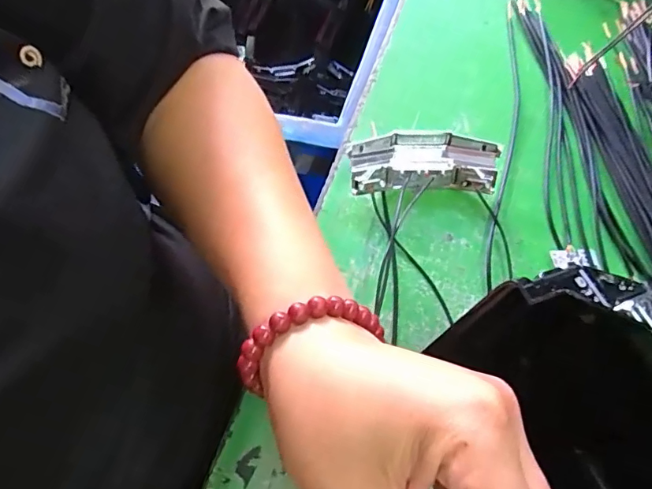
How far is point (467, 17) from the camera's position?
16.50 inches

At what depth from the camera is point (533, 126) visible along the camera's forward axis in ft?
1.185

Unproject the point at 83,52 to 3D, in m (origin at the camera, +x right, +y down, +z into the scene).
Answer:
(-0.094, -0.075, 0.203)

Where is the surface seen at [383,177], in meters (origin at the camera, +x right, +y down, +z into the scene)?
(0.039, -0.044, 0.331)

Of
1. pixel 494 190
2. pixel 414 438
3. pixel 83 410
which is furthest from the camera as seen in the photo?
pixel 494 190

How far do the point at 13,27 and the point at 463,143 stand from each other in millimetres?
250

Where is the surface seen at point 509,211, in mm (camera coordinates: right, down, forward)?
(124, -22, 329)

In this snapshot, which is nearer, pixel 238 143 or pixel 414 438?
pixel 414 438

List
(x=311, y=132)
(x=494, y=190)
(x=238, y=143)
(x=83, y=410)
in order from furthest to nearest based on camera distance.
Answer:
(x=311, y=132), (x=494, y=190), (x=83, y=410), (x=238, y=143)

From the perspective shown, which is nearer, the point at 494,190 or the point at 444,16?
the point at 494,190

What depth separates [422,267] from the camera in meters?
0.310

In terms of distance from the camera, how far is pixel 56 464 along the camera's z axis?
0.907 ft

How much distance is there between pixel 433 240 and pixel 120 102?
19.3 cm

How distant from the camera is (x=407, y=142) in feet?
1.094

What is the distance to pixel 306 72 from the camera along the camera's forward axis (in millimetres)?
828

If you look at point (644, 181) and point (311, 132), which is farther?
point (311, 132)

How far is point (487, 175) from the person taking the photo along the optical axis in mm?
325

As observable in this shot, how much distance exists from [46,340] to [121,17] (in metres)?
0.134

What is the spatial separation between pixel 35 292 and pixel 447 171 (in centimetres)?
25.1

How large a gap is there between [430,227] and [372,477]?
0.657 feet

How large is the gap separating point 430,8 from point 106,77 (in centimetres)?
30.9

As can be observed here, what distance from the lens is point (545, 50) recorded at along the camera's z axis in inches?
15.72

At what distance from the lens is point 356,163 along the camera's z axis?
0.327 meters
